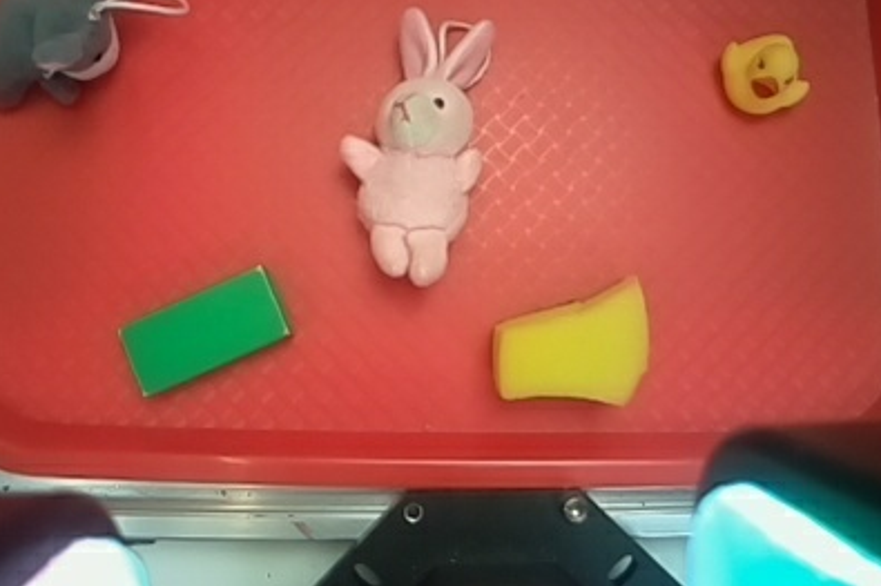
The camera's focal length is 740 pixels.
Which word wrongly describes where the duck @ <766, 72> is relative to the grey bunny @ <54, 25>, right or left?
left
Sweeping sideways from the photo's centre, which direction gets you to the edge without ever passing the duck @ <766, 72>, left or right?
left
